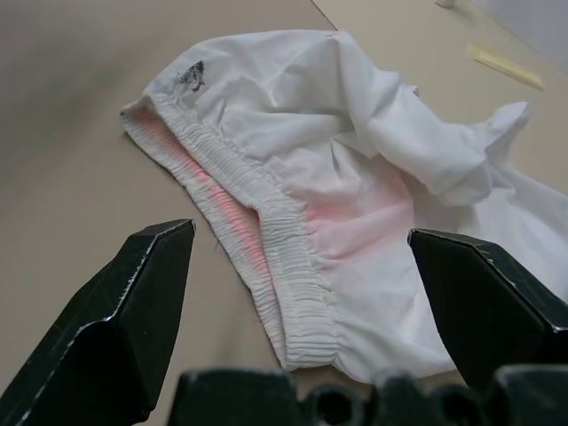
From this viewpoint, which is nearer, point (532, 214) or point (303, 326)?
point (303, 326)

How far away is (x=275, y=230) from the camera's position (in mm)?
226

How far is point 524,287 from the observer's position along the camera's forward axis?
0.062 m

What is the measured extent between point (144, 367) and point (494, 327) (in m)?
0.065

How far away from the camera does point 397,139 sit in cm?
24.7

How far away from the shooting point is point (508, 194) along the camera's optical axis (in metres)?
0.305

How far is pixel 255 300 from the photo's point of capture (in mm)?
195

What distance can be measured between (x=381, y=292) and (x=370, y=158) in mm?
111

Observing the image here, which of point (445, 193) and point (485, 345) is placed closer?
point (485, 345)

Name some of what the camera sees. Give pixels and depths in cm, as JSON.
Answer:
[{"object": "gathered waistband", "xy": [266, 222], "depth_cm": 22.8}]

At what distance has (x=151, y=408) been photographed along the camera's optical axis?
2.58 inches

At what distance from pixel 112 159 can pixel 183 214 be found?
0.067 meters

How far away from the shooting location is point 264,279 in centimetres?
20.5

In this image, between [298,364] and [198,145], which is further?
[198,145]

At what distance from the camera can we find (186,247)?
0.093 m

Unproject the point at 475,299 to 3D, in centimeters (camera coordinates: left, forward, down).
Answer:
(-4.0, 7.1, 1.8)

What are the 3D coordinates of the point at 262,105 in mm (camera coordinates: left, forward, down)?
(15, 293, -89)

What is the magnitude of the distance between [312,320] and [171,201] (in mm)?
116
